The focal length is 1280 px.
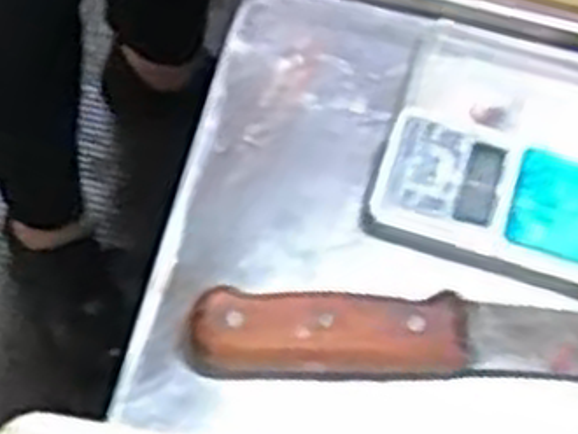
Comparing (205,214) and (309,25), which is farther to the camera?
(309,25)

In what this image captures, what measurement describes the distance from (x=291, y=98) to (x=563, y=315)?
159mm

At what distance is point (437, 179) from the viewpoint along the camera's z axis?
58.3 centimetres

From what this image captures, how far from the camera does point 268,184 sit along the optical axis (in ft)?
1.918

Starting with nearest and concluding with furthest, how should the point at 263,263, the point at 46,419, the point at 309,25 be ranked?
the point at 46,419, the point at 263,263, the point at 309,25

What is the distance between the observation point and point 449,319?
0.541 meters

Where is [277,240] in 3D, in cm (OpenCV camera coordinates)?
(-0.5, 1.1, 57.1)

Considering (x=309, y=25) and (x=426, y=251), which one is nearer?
(x=426, y=251)

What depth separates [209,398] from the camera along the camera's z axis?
533 millimetres

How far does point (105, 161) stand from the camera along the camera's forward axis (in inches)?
58.36

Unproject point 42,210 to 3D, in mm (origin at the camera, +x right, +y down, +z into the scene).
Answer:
(-247, -7, 1270)

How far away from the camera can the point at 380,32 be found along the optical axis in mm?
642

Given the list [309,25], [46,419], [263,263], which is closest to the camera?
[46,419]

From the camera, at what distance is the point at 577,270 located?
565 millimetres

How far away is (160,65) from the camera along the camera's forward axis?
1.439m

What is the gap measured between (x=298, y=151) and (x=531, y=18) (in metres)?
0.137

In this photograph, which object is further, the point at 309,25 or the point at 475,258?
the point at 309,25

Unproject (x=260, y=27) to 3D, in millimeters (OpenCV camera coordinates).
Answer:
(-15, -94, 638)

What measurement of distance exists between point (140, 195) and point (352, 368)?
0.957 m

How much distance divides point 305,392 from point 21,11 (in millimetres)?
713

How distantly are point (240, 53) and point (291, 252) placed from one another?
109 mm

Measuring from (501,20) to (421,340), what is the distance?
0.186 m

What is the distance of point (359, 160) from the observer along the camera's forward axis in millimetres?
599
